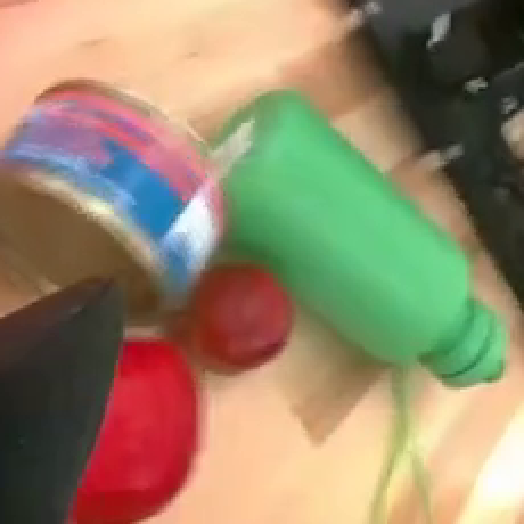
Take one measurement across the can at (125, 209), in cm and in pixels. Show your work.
Actual span ~ 7.7 cm
Opposite edges: (8, 140), (210, 259)
Span in pixels = sqrt((210 - 8)**2 + (259 - 140)**2) = 234 px
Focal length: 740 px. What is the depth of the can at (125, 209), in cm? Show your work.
Depth = focal length * actual span / span in pixels = 740 * 7.7 / 234 = 24.4 cm
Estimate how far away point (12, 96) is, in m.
0.30
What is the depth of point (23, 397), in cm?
7.8
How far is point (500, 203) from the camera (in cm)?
49.8
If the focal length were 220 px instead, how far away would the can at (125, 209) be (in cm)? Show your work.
Depth = focal length * actual span / span in pixels = 220 * 7.7 / 234 = 7.2 cm
